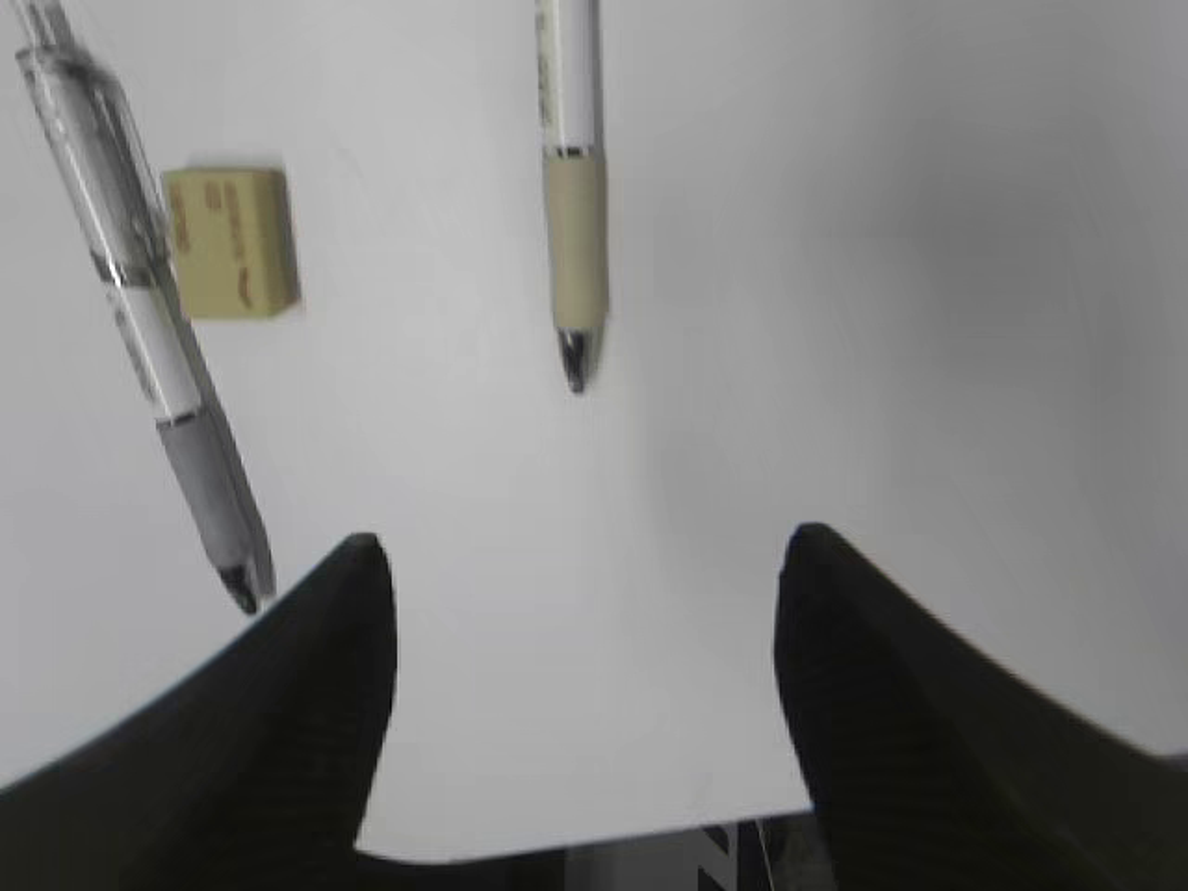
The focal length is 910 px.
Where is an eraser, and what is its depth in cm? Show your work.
Pixel: (229, 218)
Endpoints: (222, 170), (239, 316)
Size in pixels = √((239 − 222)² + (316 − 170)²) = 147 px
Real size ≈ 3.1 cm
Depth = focal length × real size ÷ size in pixels = 910 × 3.1 ÷ 147 = 19.2 cm
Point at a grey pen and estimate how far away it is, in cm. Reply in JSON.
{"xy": [80, 103], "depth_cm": 19.3}
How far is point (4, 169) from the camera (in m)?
0.20
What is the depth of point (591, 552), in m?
0.23
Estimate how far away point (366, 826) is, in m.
0.26
